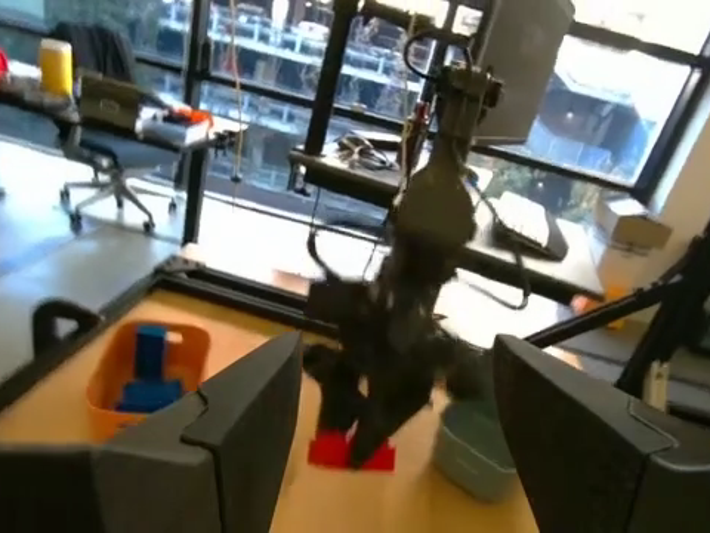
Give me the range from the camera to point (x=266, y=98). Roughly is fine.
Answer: Around 3.4 meters
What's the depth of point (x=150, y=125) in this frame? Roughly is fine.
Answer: Around 1.9 meters
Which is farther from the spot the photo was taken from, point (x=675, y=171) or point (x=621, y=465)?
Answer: Point (x=675, y=171)
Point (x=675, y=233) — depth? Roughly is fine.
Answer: Around 3.0 meters
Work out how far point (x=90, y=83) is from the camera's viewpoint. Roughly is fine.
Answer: Around 1.9 meters
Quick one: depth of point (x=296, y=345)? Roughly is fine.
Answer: Around 0.1 meters
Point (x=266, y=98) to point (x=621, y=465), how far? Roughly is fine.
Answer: Around 3.6 meters
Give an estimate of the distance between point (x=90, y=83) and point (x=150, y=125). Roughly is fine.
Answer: Around 0.3 meters
